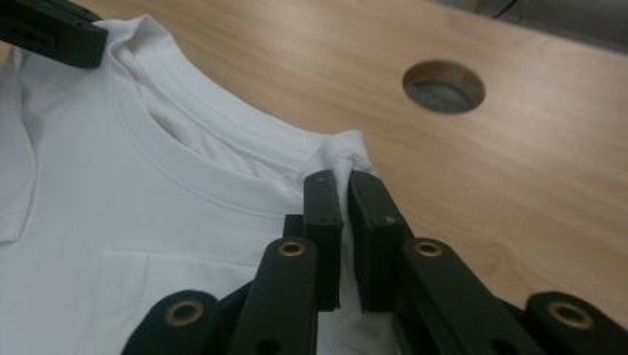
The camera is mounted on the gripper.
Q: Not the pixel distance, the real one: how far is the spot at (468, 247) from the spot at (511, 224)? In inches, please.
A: roughly 1.0 inches
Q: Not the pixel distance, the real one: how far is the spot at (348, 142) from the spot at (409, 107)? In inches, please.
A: roughly 3.9 inches
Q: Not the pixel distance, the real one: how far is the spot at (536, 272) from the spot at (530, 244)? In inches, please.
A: roughly 0.5 inches
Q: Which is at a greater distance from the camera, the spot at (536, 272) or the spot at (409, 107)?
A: the spot at (409, 107)
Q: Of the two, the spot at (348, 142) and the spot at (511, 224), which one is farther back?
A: the spot at (511, 224)
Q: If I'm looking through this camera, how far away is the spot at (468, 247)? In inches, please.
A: roughly 5.5 inches
